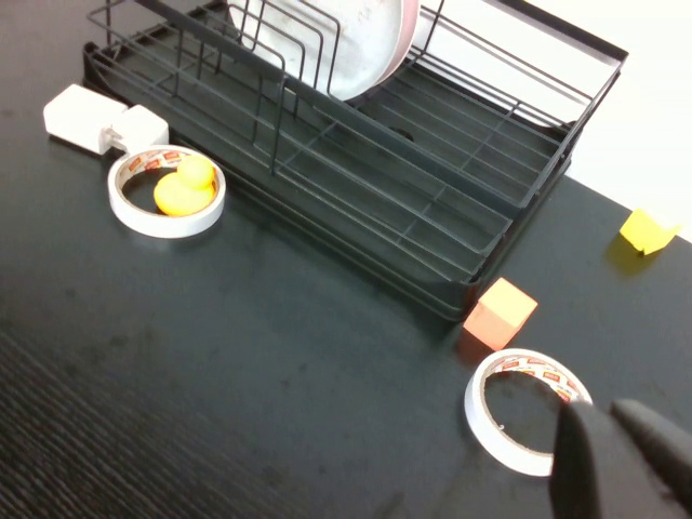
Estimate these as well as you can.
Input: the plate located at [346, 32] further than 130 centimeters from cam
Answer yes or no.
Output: No
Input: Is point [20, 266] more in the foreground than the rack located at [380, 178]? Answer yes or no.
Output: Yes
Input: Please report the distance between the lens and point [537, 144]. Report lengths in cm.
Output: Somewhere near 72 centimeters.
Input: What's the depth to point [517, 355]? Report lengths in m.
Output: Somewhere near 0.51 meters.
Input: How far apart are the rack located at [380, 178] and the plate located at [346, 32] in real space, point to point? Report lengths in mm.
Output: Straight line: 165 millimeters.
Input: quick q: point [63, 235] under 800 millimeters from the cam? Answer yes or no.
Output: Yes
